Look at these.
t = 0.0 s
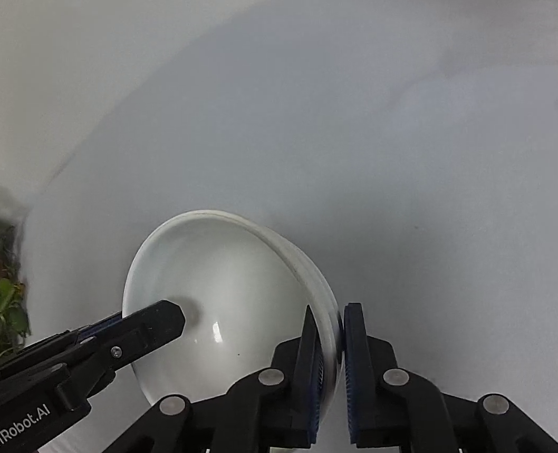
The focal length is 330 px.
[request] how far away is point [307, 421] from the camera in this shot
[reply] Roughly 6.6 centimeters
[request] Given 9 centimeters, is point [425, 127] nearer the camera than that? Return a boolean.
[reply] False
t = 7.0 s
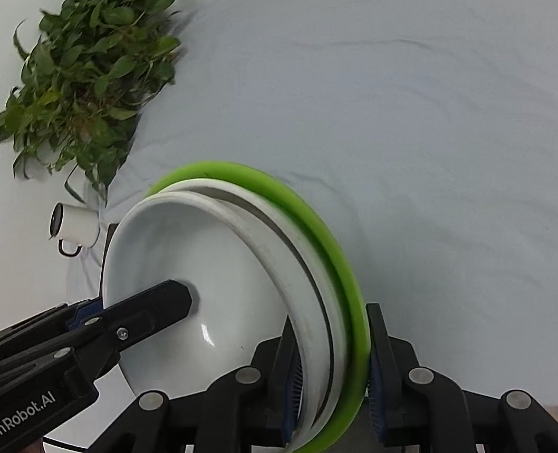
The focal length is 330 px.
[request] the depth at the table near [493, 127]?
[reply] Roughly 27.0 centimeters
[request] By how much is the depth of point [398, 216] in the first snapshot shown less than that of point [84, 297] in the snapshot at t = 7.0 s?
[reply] 61.1 centimeters
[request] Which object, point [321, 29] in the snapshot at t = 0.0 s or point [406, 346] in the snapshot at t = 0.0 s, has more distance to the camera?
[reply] Point [321, 29] in the snapshot at t = 0.0 s
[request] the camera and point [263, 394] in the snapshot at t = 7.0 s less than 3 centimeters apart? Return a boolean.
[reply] False
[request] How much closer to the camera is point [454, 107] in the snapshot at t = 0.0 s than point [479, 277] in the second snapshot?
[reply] 14.4 centimeters
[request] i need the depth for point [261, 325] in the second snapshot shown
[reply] Roughly 14.3 centimeters
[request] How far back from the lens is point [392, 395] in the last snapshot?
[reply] Roughly 7.0 centimeters
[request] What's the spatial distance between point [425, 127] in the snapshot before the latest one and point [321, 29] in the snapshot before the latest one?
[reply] Roughly 9.3 centimeters
